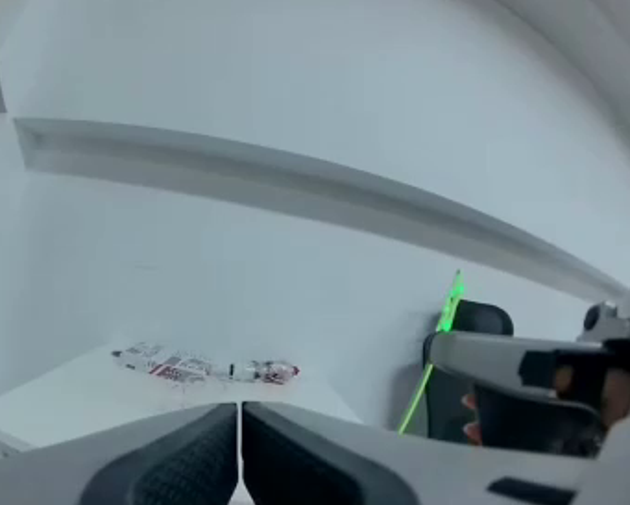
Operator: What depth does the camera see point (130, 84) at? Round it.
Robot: 70 cm
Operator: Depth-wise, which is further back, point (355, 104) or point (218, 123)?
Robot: point (355, 104)
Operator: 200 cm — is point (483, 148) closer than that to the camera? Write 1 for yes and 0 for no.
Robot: 1
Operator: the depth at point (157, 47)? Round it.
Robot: 74 cm
